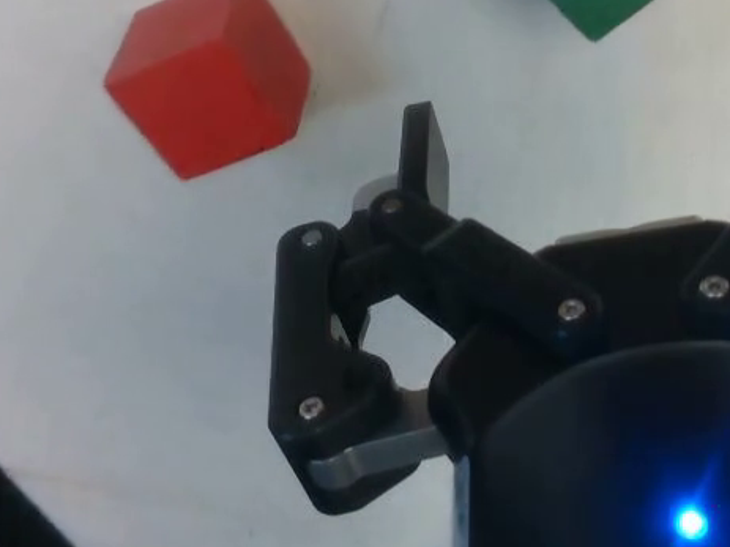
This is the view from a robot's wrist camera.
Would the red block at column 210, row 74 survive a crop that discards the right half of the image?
yes

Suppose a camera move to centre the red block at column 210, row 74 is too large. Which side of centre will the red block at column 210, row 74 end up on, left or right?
right

